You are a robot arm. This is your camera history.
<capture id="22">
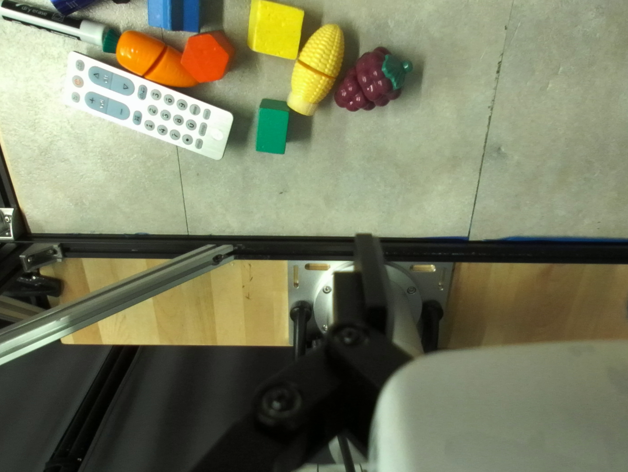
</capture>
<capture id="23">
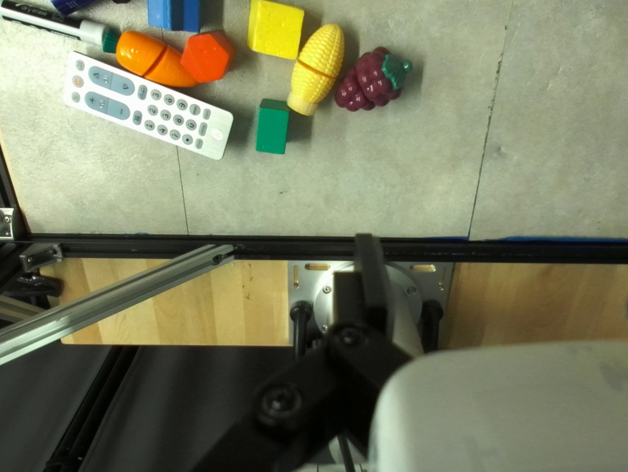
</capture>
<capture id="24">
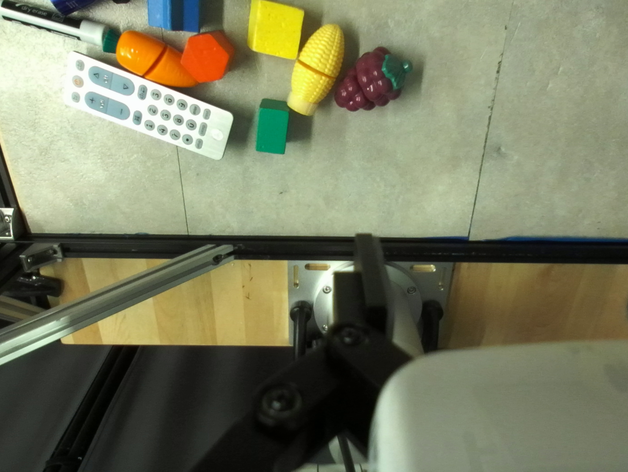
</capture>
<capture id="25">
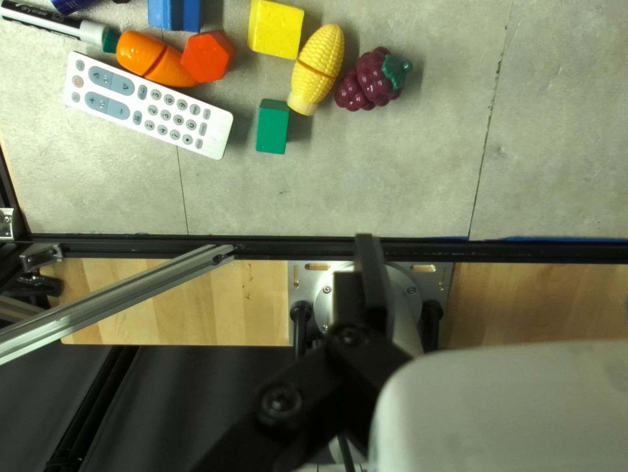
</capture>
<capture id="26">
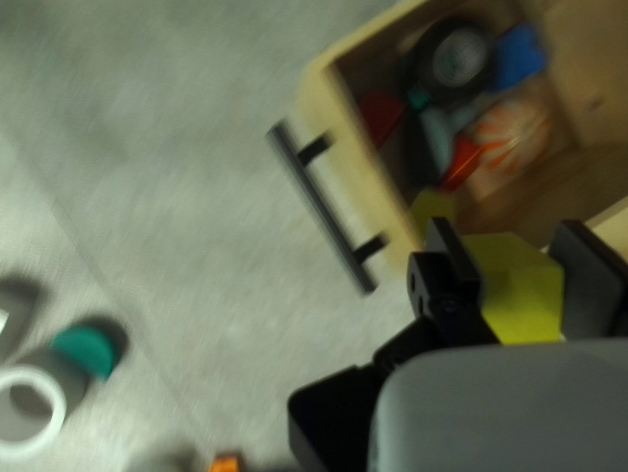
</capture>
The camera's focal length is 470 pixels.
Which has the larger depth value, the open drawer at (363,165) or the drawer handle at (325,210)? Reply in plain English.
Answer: The farther one is the drawer handle.
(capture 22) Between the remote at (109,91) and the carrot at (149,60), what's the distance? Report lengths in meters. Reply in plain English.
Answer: Just about 0.052m.
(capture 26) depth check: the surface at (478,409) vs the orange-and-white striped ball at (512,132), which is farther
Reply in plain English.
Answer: The orange-and-white striped ball at (512,132) is further.
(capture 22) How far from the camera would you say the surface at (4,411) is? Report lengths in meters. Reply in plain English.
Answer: 0.993m or so.
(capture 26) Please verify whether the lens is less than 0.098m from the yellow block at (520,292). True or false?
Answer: False.
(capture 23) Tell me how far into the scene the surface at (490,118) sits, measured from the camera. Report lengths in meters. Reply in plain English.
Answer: Roughly 0.449m from the viewpoint.
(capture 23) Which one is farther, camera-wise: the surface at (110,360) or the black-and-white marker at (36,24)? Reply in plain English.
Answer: The surface at (110,360).
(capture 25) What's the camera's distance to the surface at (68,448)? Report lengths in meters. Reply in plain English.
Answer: 0.911m or so.
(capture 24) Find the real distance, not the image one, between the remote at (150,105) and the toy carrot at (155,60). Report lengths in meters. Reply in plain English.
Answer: Around 0.041m, point to point.
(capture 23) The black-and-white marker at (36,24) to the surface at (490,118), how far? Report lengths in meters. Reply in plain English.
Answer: Around 0.416m.
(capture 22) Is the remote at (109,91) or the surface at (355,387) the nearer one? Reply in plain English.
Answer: The surface at (355,387) sits closer.
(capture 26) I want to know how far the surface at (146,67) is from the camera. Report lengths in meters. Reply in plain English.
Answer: Somewhere near 0.359m.
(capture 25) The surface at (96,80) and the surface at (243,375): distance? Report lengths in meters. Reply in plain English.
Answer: My estimate is 0.847m.
